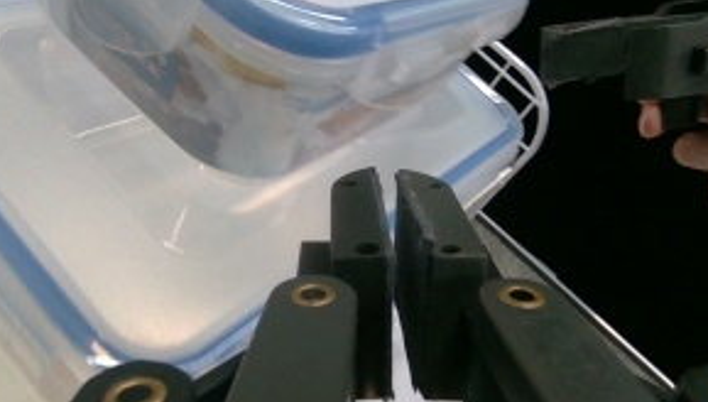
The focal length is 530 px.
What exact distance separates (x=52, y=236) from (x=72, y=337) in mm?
23

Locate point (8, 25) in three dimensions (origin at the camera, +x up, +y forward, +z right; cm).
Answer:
(4.5, 13.8, -8.9)

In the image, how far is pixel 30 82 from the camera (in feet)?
0.427

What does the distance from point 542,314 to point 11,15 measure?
150 millimetres

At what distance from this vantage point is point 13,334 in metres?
0.100

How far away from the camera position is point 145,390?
0.059 m

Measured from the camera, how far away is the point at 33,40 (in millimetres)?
139

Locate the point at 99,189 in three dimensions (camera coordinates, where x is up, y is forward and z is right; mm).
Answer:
(2, 120, -58)

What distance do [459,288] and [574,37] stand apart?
0.188 meters

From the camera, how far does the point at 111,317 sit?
0.103 m

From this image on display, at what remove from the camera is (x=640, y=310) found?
28.50 inches

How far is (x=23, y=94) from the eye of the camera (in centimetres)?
12.7

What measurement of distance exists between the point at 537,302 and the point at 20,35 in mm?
141

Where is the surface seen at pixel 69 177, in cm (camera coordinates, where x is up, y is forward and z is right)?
(0.5, 11.8, -6.3)

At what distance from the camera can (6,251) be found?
0.329 feet

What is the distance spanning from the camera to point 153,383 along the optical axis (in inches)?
2.31
